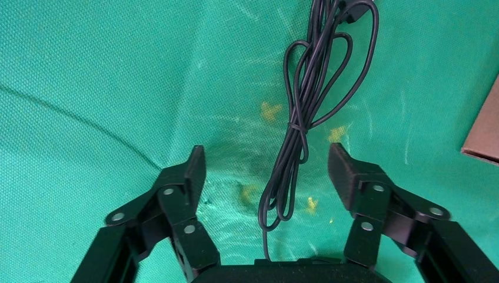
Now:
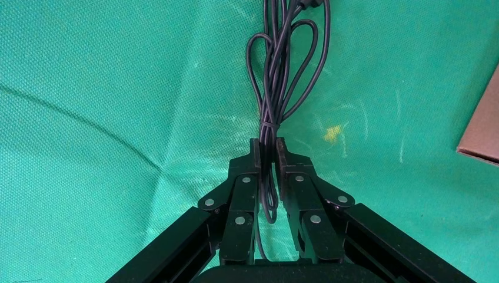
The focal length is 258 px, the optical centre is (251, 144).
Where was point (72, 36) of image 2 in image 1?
[74, 37]
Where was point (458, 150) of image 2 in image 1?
[463, 151]
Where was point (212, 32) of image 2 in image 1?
[216, 32]
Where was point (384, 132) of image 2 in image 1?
[389, 133]
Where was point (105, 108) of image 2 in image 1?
[107, 109]
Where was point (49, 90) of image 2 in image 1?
[51, 91]
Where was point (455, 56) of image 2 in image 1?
[460, 56]
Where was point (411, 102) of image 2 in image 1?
[415, 102]
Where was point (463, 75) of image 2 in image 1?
[469, 75]
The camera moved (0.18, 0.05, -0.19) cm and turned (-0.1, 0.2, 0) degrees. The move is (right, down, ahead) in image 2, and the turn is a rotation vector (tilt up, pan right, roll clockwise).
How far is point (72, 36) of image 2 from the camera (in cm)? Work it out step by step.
In image 1: (74, 37)
Lens distortion: small
With the camera's turn undone = (74, 37) rotated by (0.1, -0.2, 0) degrees = (73, 36)
Shift in x = 73 − 72 = 1 px, too small to triangulate
Estimated depth ≈ 13.4 cm
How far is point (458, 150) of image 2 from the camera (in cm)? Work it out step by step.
In image 1: (463, 151)
Lens distortion: small
With the camera's turn undone = (463, 151) rotated by (0.1, -0.2, 0) degrees = (461, 151)
Shift in x = 461 − 458 = 3 px, too small to triangulate
Estimated depth ≈ 22.8 cm
